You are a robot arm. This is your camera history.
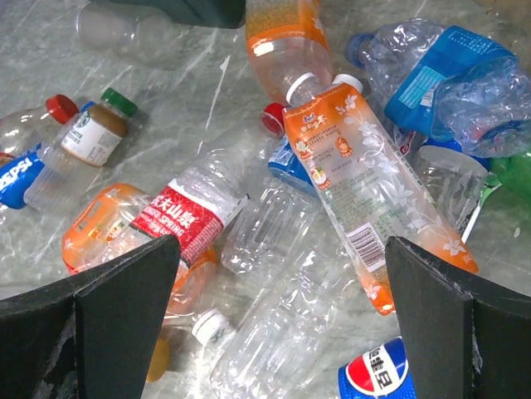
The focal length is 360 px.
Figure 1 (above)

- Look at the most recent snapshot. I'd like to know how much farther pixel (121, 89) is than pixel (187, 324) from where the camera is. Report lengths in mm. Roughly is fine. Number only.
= 128
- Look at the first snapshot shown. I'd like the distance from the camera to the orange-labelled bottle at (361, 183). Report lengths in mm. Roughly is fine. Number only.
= 260
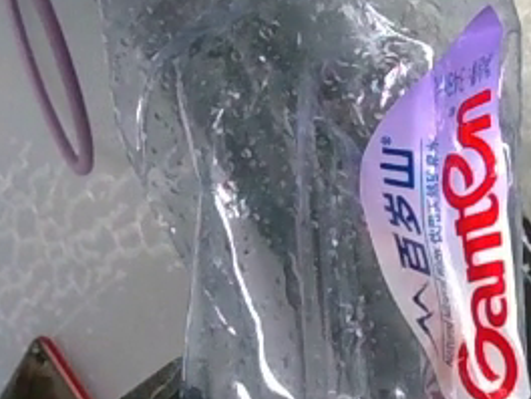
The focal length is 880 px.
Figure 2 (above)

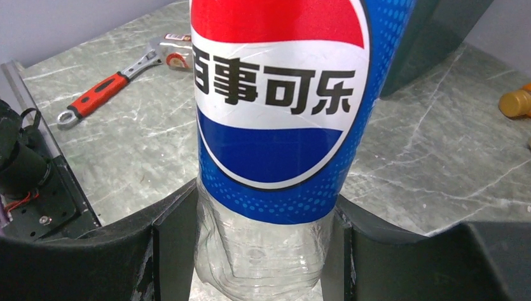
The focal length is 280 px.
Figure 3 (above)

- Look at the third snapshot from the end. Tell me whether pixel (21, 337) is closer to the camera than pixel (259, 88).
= yes
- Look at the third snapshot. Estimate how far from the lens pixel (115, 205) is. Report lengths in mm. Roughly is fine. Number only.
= 386
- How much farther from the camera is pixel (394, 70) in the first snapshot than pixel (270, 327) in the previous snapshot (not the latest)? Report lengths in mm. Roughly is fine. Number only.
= 175
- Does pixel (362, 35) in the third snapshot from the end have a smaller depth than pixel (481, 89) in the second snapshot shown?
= no
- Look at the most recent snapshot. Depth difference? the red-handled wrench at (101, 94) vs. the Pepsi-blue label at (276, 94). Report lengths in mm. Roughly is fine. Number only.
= 411
